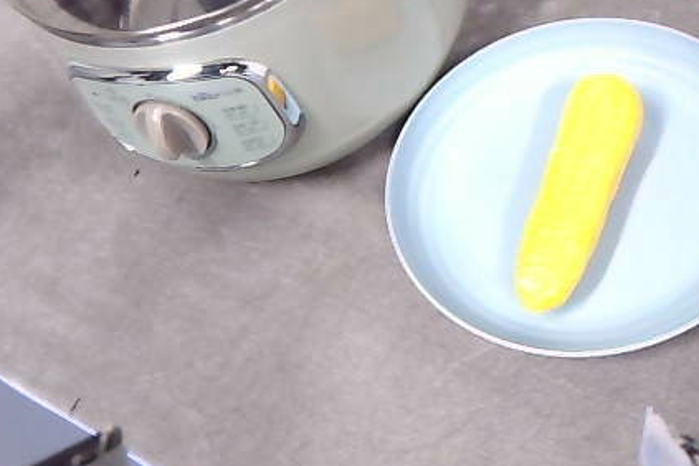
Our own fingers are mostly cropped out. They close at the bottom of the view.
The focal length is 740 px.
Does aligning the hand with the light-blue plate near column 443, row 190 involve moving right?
Yep
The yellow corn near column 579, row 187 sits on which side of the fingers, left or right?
right
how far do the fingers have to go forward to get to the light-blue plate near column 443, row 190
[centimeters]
30.0
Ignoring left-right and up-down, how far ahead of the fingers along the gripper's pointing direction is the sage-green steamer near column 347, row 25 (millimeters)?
270
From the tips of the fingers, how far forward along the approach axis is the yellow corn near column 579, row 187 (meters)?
0.244
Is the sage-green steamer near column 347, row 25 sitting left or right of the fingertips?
left
